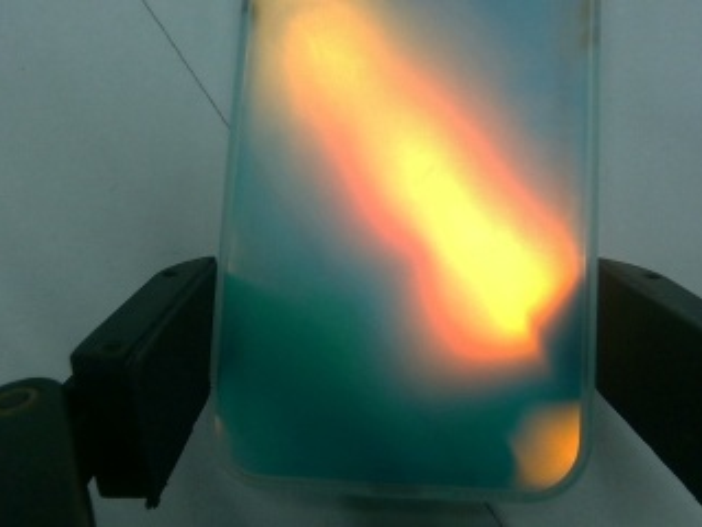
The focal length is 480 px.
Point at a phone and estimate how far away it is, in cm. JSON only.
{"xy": [404, 367], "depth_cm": 8.3}
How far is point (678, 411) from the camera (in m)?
0.07
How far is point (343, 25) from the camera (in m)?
0.09
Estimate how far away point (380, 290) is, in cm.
8.5
